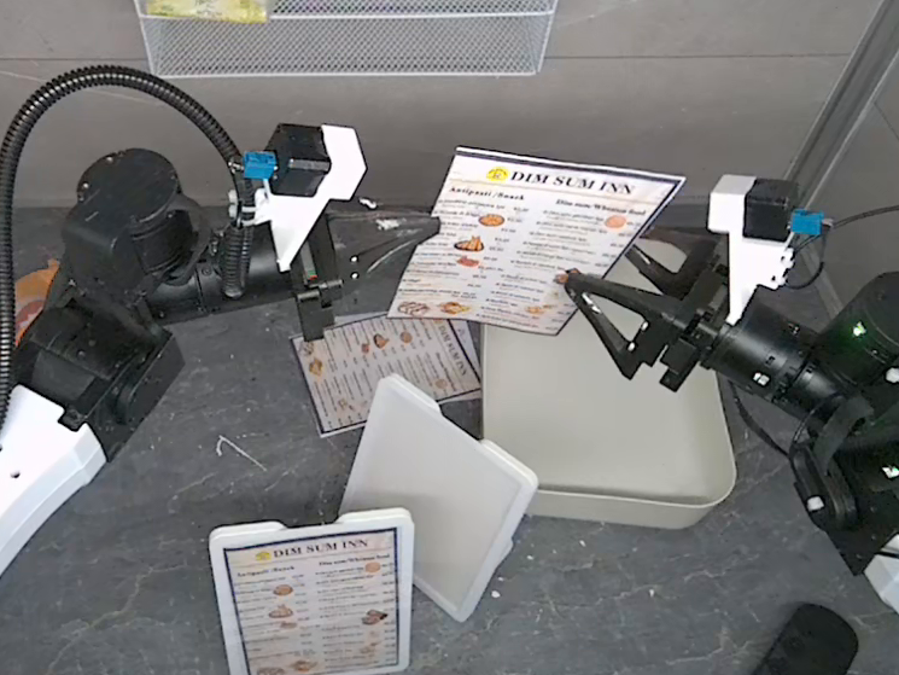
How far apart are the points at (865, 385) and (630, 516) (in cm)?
43.5
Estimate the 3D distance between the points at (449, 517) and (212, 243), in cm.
42.5
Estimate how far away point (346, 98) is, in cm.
114.0
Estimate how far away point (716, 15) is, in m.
1.042
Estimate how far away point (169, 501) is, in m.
0.954
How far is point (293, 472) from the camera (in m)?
0.976
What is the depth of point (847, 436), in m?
0.541
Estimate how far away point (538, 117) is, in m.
1.156
